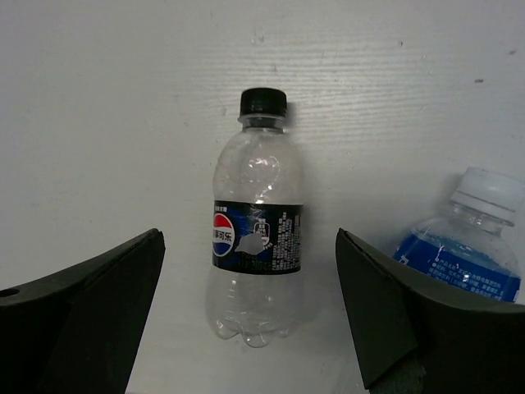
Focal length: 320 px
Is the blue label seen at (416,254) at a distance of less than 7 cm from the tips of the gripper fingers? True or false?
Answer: False
